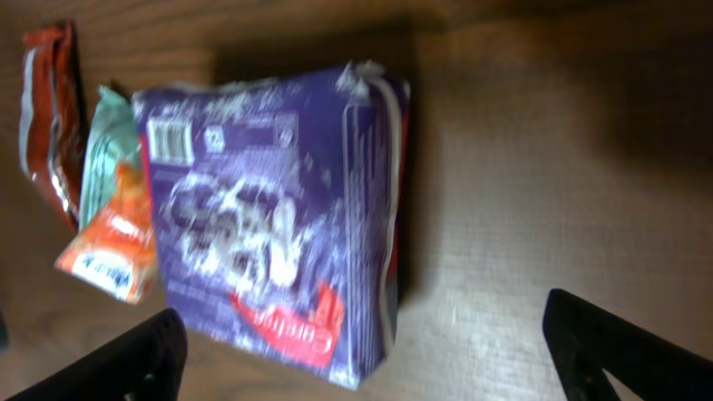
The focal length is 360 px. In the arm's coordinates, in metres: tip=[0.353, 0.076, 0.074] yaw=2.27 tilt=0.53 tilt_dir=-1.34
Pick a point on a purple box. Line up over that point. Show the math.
Purple box: at (273, 154)
Where the gripper would land: (438, 243)
Offset right in the picture ~ -0.046 m
Offset up in the picture ~ 0.043 m
Picture right, in the arm's axes = (cos(yaw), sin(yaw)) = (cos(2.27), sin(2.27)) = (-0.644, 0.765)
Picture up, in the arm's axes = (-sin(yaw), cos(yaw)) = (-0.765, -0.644)
Move = offset right * picture right + offset up * picture up = -0.046 * (-0.644, 0.765) + 0.043 * (-0.765, -0.644) = (-0.003, -0.063) m
Goal = tip + move = (0.353, 0.076) + (-0.003, -0.063) = (0.350, 0.013) m
Length of the move = sqrt((-0.003)**2 + (-0.063)**2) = 0.063 m
Lined up before the move (within 0.02 m)? 0.063 >= 0.02, so no
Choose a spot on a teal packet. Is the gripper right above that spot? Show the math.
Teal packet: at (113, 145)
Where the gripper would land: (438, 243)
Offset right in the picture ~ -0.197 m
Offset up in the picture ~ 0.040 m
Picture right, in the arm's axes = (cos(yaw), sin(yaw)) = (cos(2.27), sin(2.27)) = (-0.644, 0.765)
Picture up, in the arm's axes = (-sin(yaw), cos(yaw)) = (-0.765, -0.644)
Move = offset right * picture right + offset up * picture up = -0.197 * (-0.644, 0.765) + 0.040 * (-0.765, -0.644) = (0.096, -0.176) m
Goal = tip + move = (0.353, 0.076) + (0.096, -0.176) = (0.449, -0.100) m
Length of the move = sqrt(0.096**2 + (-0.176)**2) = 0.200 m
Lined up (within 0.02 m)? 0.200 >= 0.02, so no
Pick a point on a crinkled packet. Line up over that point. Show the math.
Crinkled packet: at (52, 135)
Where the gripper would land: (438, 243)
Offset right in the picture ~ -0.286 m
Offset up in the picture ~ 0.046 m
Picture right, in the arm's axes = (cos(yaw), sin(yaw)) = (cos(2.27), sin(2.27)) = (-0.644, 0.765)
Picture up, in the arm's axes = (-sin(yaw), cos(yaw)) = (-0.765, -0.644)
Move = offset right * picture right + offset up * picture up = -0.286 * (-0.644, 0.765) + 0.046 * (-0.765, -0.644) = (0.149, -0.248) m
Goal = tip + move = (0.353, 0.076) + (0.149, -0.248) = (0.502, -0.172) m
Length of the move = sqrt(0.149**2 + (-0.248)**2) = 0.289 m
Lined up before the move (within 0.02 m)? 0.289 >= 0.02, so no
